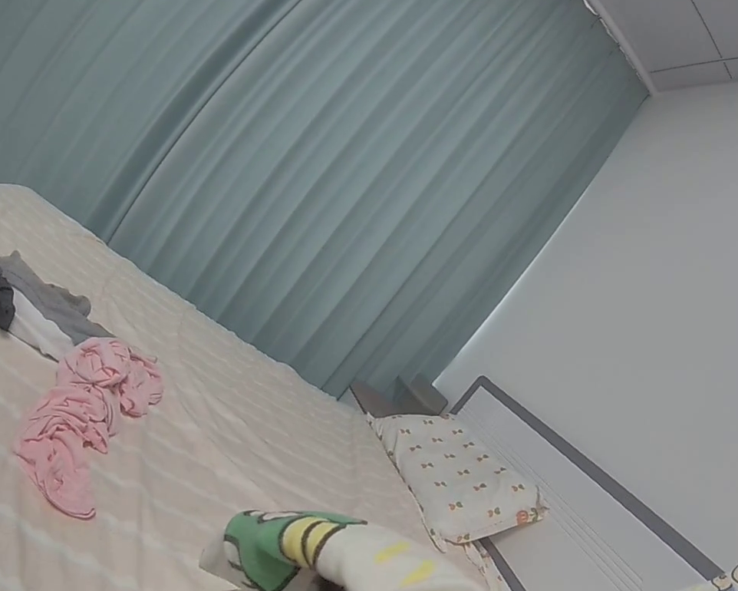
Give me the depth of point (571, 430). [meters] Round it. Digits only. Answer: 1.2
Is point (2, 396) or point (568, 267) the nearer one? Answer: point (2, 396)
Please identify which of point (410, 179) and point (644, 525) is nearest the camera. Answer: point (644, 525)
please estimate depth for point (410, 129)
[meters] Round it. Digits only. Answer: 1.7
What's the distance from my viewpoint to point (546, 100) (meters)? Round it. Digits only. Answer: 1.9
